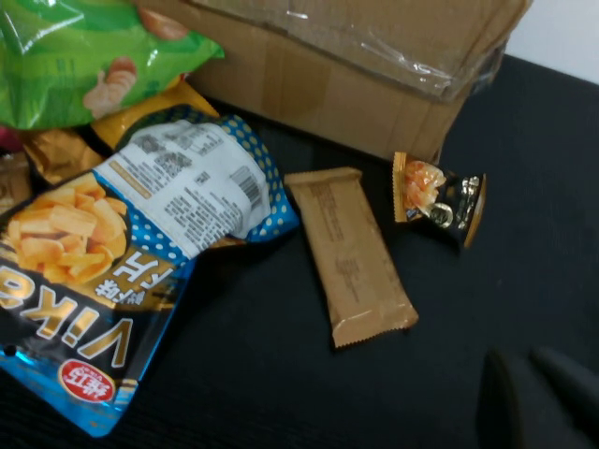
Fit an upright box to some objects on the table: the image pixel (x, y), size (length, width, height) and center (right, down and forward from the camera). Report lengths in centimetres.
brown snack bar: [366, 296]; [14.0, 6.1, 1.6]; [3.5, 1.9, 42.9] cm

